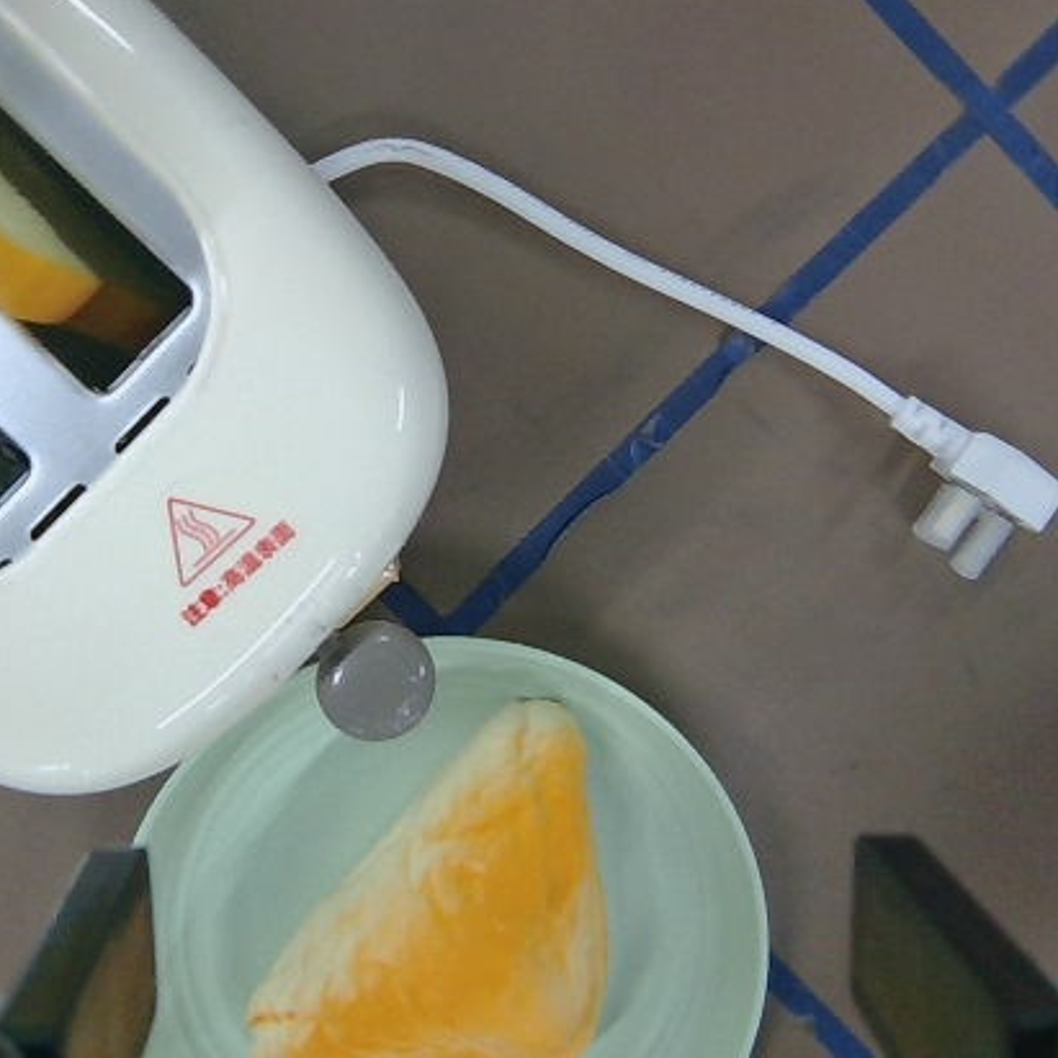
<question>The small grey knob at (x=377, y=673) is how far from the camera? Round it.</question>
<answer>24 centimeters from the camera.</answer>
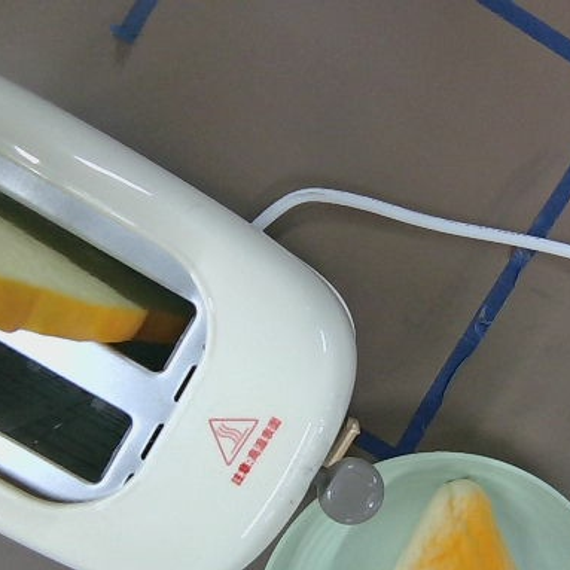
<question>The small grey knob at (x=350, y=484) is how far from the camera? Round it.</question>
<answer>25 centimeters from the camera.</answer>
